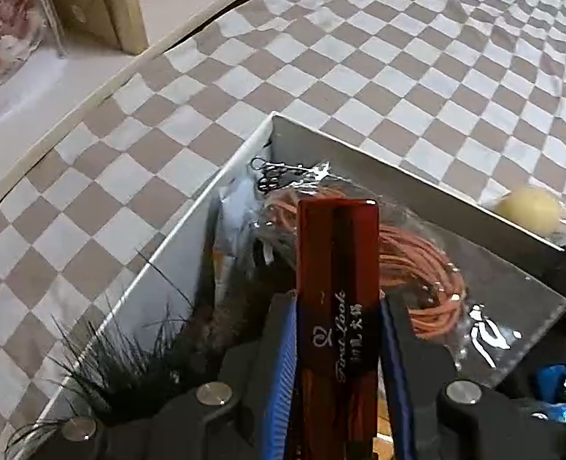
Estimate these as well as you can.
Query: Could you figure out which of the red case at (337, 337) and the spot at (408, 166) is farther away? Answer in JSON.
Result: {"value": "spot at (408, 166)"}
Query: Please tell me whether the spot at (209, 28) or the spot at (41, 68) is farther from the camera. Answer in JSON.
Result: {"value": "spot at (209, 28)"}
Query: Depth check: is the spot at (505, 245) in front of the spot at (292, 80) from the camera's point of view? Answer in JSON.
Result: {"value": true}
